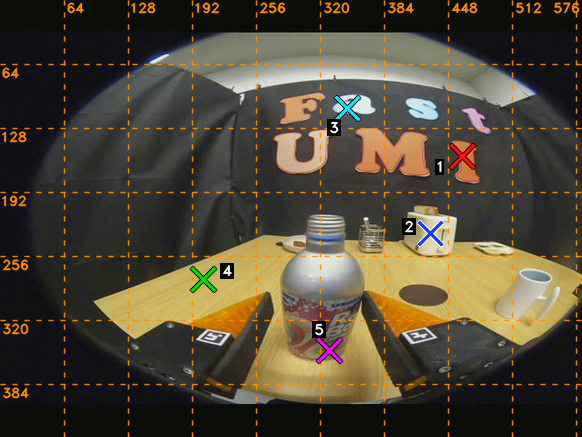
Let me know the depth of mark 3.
about 84.3 cm

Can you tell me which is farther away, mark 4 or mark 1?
mark 1

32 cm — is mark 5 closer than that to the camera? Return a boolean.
true

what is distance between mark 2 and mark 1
about 57.5 cm

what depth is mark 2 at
about 47.2 cm

